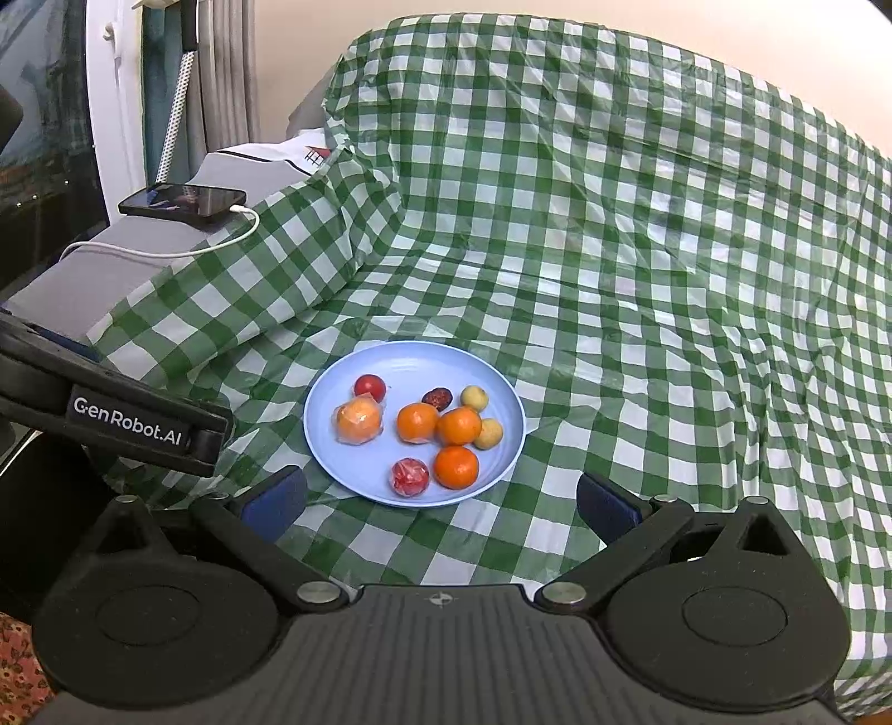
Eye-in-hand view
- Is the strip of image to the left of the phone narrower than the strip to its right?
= yes
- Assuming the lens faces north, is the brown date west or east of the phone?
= east
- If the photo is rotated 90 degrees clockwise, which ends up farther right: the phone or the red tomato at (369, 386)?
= the phone
